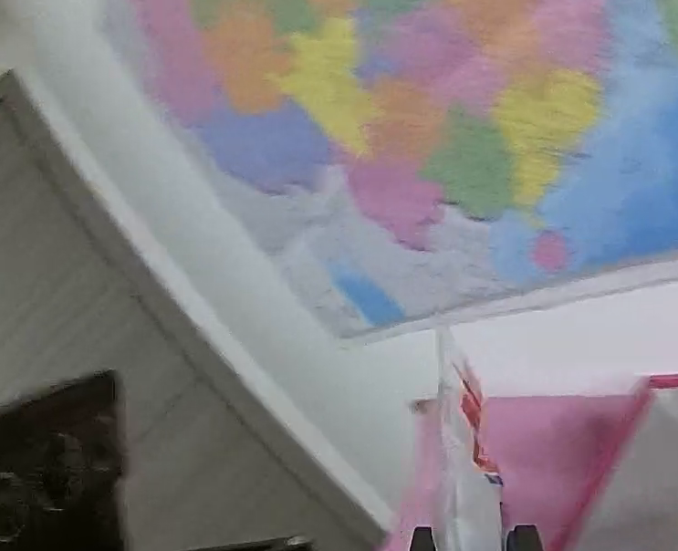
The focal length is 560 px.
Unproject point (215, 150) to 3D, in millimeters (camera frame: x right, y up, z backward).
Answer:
(-155, 155, -673)

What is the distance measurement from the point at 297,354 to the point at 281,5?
0.738 metres

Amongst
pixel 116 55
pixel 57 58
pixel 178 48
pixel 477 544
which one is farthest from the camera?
pixel 57 58

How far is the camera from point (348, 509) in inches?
55.33

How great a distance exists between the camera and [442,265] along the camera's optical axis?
1.453 feet

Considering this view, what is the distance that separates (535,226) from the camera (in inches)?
12.95

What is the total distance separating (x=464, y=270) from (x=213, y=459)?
1113 millimetres

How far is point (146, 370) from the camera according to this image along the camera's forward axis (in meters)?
1.357

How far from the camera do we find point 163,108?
729 mm

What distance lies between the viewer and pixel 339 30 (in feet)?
1.163

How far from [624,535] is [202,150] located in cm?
64.5

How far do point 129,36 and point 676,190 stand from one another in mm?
678

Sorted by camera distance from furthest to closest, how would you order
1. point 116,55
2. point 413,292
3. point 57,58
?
point 57,58, point 116,55, point 413,292

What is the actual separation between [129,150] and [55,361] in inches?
23.63

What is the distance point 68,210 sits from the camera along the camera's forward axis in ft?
4.532

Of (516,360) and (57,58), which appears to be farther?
(57,58)

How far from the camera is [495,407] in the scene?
0.485 meters

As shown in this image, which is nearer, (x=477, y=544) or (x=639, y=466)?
(x=477, y=544)

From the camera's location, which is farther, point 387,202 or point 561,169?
point 387,202

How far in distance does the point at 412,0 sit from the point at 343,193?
0.224 metres

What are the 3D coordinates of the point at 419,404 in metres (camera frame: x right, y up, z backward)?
(0.091, -0.148, -0.629)

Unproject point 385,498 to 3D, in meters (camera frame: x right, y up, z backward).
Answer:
(0.110, -0.580, -1.389)

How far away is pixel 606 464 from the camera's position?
23.6 centimetres
